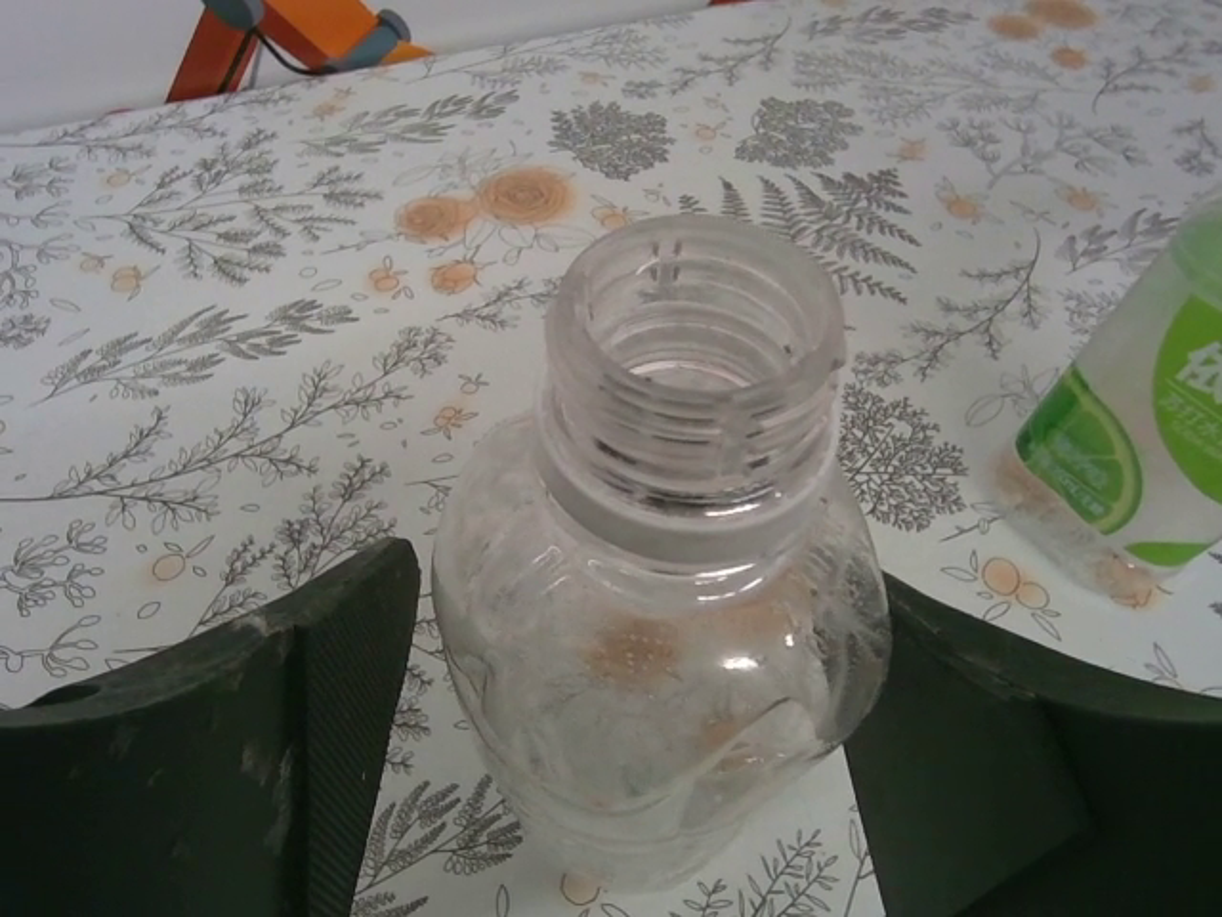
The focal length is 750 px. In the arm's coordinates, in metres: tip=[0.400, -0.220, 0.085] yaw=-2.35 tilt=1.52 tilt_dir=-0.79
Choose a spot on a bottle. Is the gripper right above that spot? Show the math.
Bottle: pixel (659, 600)
Spot straight below the gripper: (600, 685)
Gap right in the picture ≈ 0.003 m
Gap up in the picture ≈ -0.041 m (measured parallel to the ground, though from here the point appears above the landing spot)
Picture right, in the arm's axes = (cos(yaw), sin(yaw)) = (cos(-2.35), sin(-2.35)) = (-0.703, -0.711)
Picture up, in the arm's axes = (-sin(yaw), cos(yaw)) = (0.711, -0.703)
Move = gap right · picture right + gap up · picture up = 0.003 · (-0.703, -0.711) + (-0.041) · (0.711, -0.703) = (-0.031, 0.027) m
New position = tip + move = (0.400, -0.220) + (-0.031, 0.027) = (0.369, -0.193) m
Distance to move = √((-0.031)² + 0.027²) = 0.041 m
Lined up (within 0.02 m)? 0.041 ≥ 0.02, so no
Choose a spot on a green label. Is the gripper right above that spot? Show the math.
Green label: pixel (1075, 447)
Spot straight below the gripper: (600, 685)
Gap right in the picture ≈ 0.129 m
Gap up in the picture ≈ 0.053 m
Picture right, in the arm's axes = (cos(yaw), sin(yaw)) = (cos(-2.35), sin(-2.35)) = (-0.703, -0.711)
Picture up, in the arm's axes = (-sin(yaw), cos(yaw)) = (0.711, -0.703)
Move = gap right · picture right + gap up · picture up = 0.129 · (-0.703, -0.711) + 0.053 · (0.711, -0.703) = (-0.053, -0.129) m
New position = tip + move = (0.400, -0.220) + (-0.053, -0.129) = (0.347, -0.349) m
Distance to move = √((-0.053)² + (-0.129)²) = 0.139 m
Lined up (within 0.02 m)? 0.139 ≥ 0.02, so no
